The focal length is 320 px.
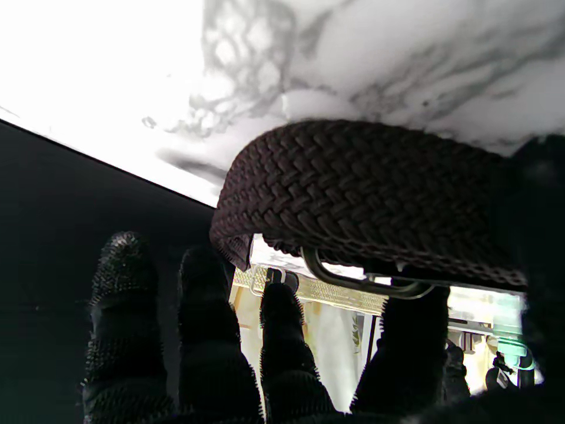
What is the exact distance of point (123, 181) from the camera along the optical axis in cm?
15.3

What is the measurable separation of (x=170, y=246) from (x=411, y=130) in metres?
0.135

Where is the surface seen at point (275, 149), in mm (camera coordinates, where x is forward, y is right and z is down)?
(89, -2, -17)

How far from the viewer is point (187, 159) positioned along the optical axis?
132 millimetres

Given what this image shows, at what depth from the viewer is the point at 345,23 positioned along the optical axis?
5.8 cm

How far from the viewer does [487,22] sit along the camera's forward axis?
5.2cm

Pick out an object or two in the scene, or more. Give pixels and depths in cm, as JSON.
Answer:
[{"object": "dark braided belt", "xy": [372, 194], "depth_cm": 7.5}]

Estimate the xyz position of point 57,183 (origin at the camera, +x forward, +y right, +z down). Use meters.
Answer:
(0.132, -0.091, -0.011)

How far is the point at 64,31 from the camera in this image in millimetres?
73

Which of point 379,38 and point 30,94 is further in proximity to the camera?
point 30,94

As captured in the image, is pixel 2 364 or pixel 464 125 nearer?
pixel 464 125

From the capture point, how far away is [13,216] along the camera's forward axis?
4.79 inches

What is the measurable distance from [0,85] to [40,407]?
118mm

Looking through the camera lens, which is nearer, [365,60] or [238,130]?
[365,60]

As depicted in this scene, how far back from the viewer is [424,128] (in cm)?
8.2

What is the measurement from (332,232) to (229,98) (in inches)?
1.78

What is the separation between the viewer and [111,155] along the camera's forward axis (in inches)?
5.58

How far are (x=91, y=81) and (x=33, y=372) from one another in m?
0.112
